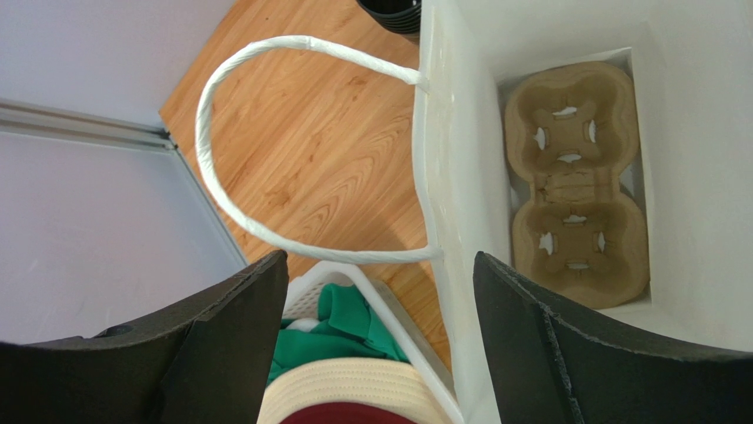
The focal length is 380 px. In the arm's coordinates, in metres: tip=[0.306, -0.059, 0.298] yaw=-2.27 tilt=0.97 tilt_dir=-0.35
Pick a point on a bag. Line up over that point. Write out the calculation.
Bag: at (678, 42)
Spot straight below the gripper: (500, 237)
Gap right in the picture ≈ 0.129 m
Gap up in the picture ≈ 0.132 m
Picture right, in the arm's axes = (cos(yaw), sin(yaw)) = (cos(-2.27), sin(-2.27)) = (-0.644, -0.765)
Picture up, in the arm's axes = (-sin(yaw), cos(yaw)) = (0.765, -0.644)
Move = gap right × picture right + gap up × picture up = 0.129 × (-0.644, -0.765) + 0.132 × (0.765, -0.644) = (0.018, -0.184) m
Target = tip + move = (0.306, -0.059) + (0.018, -0.184) = (0.324, -0.243) m
Length of the move = √(0.018² + (-0.184)²) = 0.185 m
Lined up before moving (within 0.02 m)? 0.185 ≥ 0.02, so no
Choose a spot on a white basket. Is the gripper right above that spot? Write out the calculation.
White basket: at (343, 274)
Spot straight below the gripper: (500, 237)
Gap right in the picture ≈ -0.131 m
Gap up in the picture ≈ -0.037 m
Picture right, in the arm's axes = (cos(yaw), sin(yaw)) = (cos(-2.27), sin(-2.27)) = (-0.644, -0.765)
Picture up, in the arm's axes = (-sin(yaw), cos(yaw)) = (0.765, -0.644)
Move = gap right × picture right + gap up × picture up = -0.131 × (-0.644, -0.765) + (-0.037) × (0.765, -0.644) = (0.056, 0.124) m
Target = tip + move = (0.306, -0.059) + (0.056, 0.124) = (0.362, 0.065) m
Length of the move = √(0.056² + 0.124²) = 0.136 m
Lined up (within 0.02 m)? 0.136 ≥ 0.02, so no
